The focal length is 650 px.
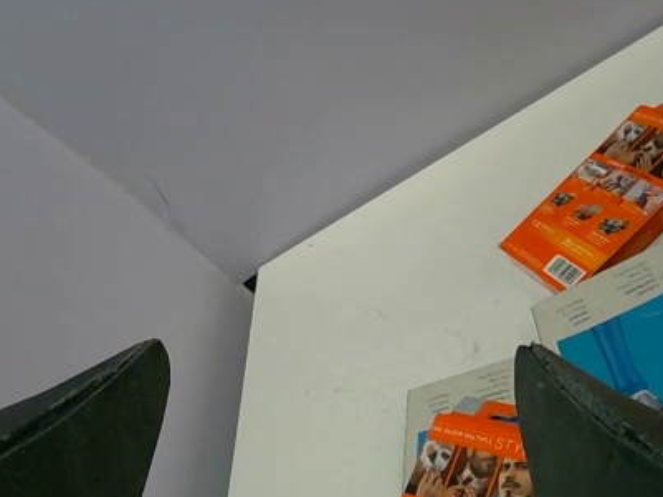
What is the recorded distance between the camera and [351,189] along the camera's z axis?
789 mm

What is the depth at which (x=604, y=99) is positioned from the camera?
24.61 inches

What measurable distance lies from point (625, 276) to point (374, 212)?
370mm

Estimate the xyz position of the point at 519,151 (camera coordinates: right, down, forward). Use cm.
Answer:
(19.4, -10.0, 66.2)

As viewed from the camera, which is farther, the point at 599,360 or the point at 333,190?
the point at 333,190

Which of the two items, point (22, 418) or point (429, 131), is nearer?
point (22, 418)

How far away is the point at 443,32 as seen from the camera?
0.656m

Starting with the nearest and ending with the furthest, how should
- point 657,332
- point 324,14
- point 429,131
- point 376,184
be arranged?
point 657,332
point 324,14
point 429,131
point 376,184

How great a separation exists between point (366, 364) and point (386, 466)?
0.116m

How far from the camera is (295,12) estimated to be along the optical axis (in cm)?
64.7

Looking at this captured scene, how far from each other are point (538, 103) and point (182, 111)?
38.3 cm

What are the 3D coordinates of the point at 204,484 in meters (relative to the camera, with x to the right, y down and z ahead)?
(-0.133, 0.248, 0.678)

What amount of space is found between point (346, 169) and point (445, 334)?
0.274 m

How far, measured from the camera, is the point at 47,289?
0.640 metres

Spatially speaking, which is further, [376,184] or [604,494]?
[376,184]

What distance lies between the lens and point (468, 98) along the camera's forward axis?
0.705 meters

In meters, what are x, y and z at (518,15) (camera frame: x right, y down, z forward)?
(0.185, -0.230, 0.641)

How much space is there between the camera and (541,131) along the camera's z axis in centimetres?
65.9

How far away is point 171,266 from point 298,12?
1.115 feet

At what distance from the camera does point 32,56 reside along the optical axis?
0.682m

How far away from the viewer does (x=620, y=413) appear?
9.6cm

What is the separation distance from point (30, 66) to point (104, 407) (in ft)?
2.196

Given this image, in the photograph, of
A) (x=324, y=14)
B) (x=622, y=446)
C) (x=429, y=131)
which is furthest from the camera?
(x=429, y=131)
